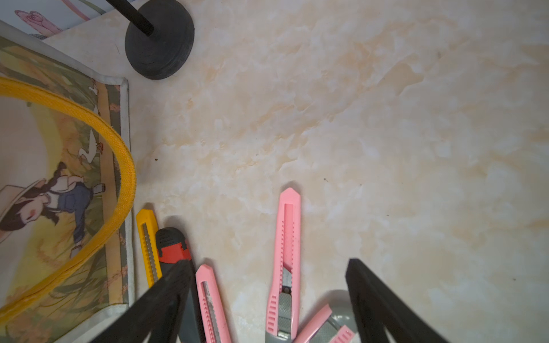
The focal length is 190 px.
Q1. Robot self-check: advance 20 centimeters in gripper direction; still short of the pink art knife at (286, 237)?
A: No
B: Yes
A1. A

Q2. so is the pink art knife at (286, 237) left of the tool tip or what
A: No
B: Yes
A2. A

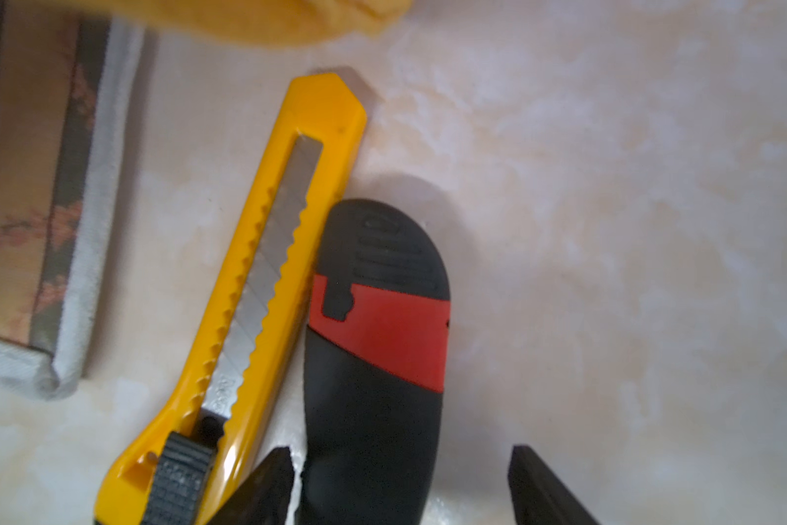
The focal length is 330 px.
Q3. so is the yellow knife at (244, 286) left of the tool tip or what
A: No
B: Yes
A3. B

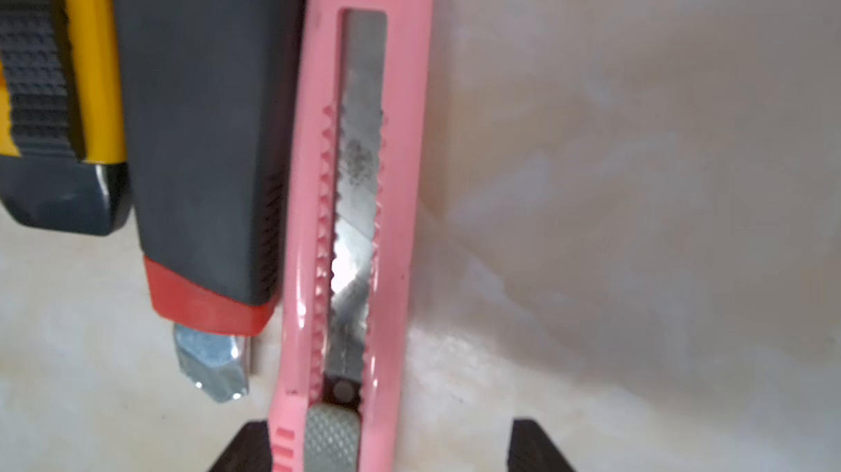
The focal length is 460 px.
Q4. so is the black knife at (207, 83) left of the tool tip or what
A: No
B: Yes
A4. B

